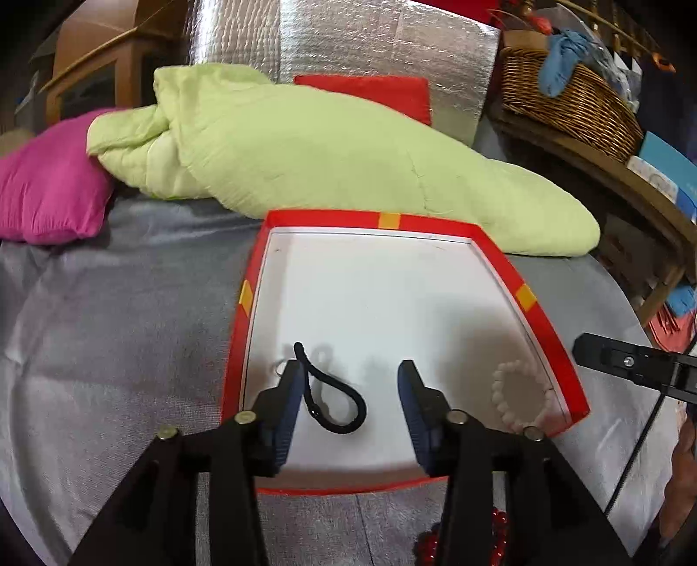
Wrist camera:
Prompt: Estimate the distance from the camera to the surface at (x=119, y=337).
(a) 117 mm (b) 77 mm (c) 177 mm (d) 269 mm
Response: c

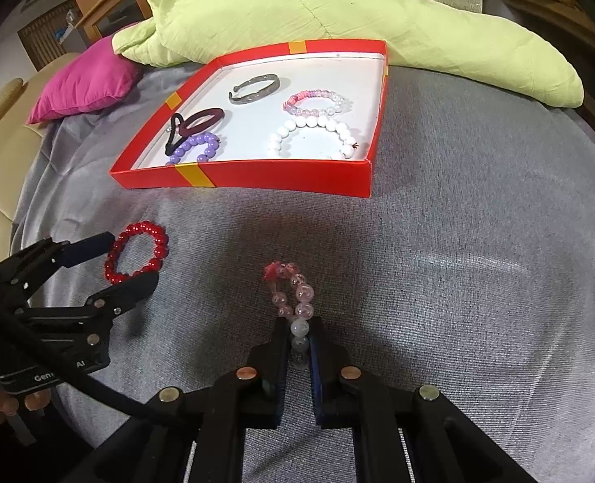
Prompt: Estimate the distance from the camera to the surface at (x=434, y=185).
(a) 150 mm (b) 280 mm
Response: a

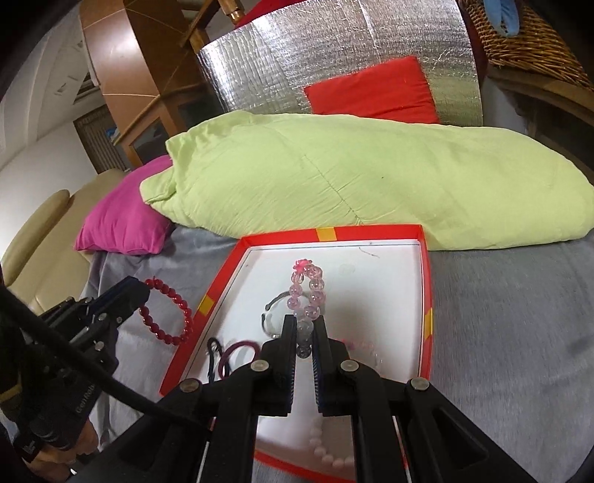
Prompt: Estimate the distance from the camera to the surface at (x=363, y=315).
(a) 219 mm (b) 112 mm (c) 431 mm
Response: a

